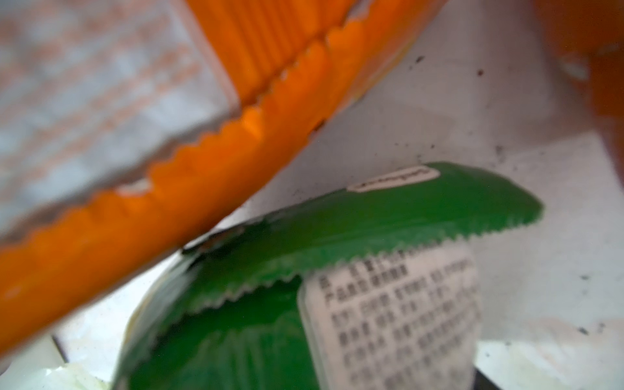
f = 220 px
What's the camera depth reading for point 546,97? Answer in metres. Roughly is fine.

0.07

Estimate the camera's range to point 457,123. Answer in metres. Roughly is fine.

0.07

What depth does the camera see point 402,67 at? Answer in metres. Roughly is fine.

0.07

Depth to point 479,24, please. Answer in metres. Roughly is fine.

0.07

